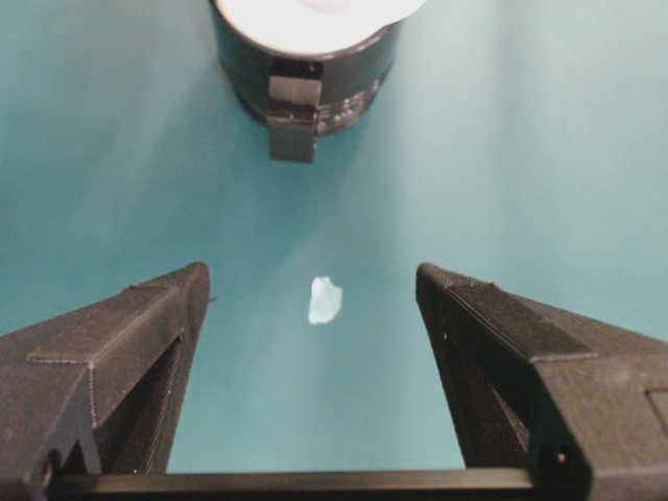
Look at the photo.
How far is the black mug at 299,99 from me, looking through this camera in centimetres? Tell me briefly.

Close to 20.0 cm.

